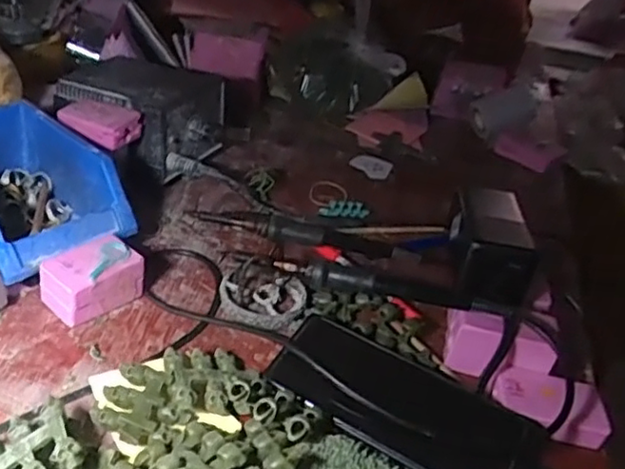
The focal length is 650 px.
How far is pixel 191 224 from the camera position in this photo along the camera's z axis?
0.598 m

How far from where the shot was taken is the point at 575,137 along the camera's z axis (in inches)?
39.51

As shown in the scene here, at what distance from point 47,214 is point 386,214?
33.4cm

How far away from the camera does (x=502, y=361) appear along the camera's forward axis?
48.7 centimetres

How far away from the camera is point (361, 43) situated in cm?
86.8

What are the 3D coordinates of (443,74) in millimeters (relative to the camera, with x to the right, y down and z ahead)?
(173, -215, 921)

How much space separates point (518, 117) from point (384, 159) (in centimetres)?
21.7

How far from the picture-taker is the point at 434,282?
0.608 metres

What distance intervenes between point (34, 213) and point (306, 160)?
33.1 cm

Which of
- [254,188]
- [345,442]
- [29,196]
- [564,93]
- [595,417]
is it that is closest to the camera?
[345,442]

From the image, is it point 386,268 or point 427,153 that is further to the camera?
point 427,153

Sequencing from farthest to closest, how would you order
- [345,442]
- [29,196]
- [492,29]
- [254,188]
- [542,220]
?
[492,29], [542,220], [254,188], [29,196], [345,442]

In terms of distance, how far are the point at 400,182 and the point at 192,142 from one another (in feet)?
0.789

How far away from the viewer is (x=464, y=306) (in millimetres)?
489

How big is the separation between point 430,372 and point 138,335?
21.2 centimetres

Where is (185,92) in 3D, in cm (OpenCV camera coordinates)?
(-12.7, -14.1, 63.4)

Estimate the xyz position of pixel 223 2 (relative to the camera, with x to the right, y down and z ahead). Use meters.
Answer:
(-0.129, -0.332, 0.926)

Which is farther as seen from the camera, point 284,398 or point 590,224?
point 590,224

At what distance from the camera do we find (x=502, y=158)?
32.96 inches

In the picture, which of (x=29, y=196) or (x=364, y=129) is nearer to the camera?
(x=29, y=196)

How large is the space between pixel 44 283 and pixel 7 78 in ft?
0.833

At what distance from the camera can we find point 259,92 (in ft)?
2.774

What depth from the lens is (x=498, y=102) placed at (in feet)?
2.928
